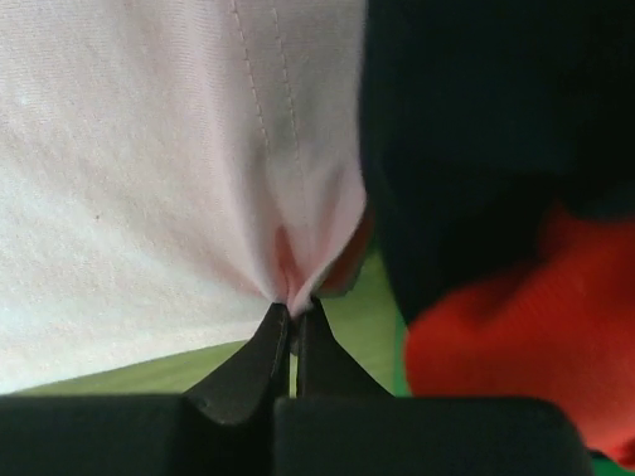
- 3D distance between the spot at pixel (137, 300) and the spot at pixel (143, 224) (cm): 2.8
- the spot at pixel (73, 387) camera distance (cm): 16.9
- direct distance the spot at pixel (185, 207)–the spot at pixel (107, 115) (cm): 3.0
